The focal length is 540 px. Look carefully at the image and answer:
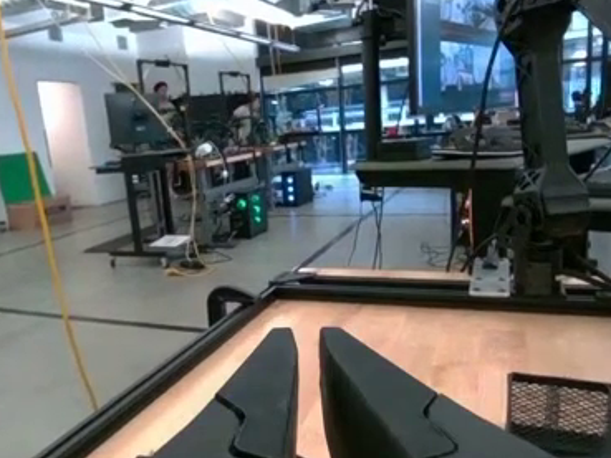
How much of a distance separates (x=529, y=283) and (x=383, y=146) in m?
0.82

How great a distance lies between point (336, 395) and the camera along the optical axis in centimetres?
8.8

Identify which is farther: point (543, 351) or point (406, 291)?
point (406, 291)

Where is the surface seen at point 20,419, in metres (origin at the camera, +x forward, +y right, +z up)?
(2.122, -1.205, -0.807)

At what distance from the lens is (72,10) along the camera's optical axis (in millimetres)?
5516

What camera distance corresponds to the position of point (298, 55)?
5.84 m

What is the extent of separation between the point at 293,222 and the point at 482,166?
4383 mm

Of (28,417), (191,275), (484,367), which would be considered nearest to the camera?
(484,367)

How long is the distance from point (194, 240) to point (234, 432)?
15.306 feet

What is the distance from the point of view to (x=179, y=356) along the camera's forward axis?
601 mm

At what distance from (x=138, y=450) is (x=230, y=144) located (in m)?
4.99

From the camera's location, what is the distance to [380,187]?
144.1cm

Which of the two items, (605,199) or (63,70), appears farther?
(63,70)

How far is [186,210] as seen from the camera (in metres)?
5.01

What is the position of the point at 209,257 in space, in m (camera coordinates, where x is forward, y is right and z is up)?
(4.621, -0.843, -0.247)

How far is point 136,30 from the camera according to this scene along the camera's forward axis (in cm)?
578.7

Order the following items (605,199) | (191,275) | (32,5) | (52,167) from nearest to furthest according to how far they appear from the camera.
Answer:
(605,199)
(191,275)
(32,5)
(52,167)

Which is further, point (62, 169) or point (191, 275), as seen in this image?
point (62, 169)

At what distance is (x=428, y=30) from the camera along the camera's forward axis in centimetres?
129.5

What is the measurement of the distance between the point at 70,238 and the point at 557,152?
5626mm

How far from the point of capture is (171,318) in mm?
3225

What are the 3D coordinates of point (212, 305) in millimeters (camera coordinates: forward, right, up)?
(786, -139, -114)

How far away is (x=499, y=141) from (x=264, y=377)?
4.558 feet
